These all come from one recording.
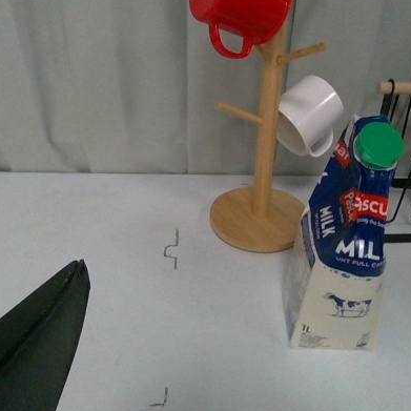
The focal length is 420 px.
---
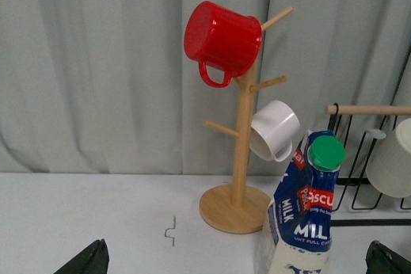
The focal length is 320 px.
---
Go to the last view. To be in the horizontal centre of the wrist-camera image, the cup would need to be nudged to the left.
